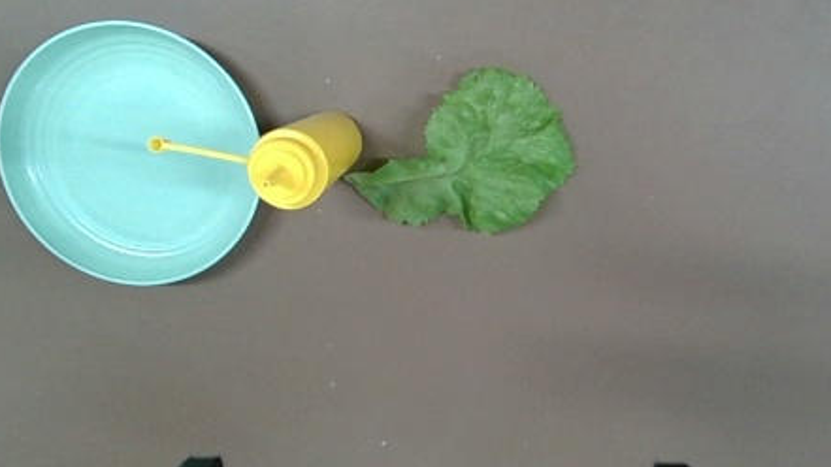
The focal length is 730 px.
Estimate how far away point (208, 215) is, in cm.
56.6
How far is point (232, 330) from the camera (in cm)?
59.5
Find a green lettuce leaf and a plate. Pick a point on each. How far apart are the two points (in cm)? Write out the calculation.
Green lettuce leaf: at (498, 145), depth ≈ 54.9 cm
Plate: at (134, 215), depth ≈ 56.9 cm
Offset across the image ≈ 28.9 cm
Depth offset = 56.9 - 54.9 = 2.0 cm
Straight-line distance = sqrt(offset across the image^2 + depth offset^2) = sqrt(28.9^2 + 2.0^2) = 29.0 cm
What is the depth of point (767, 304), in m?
0.585
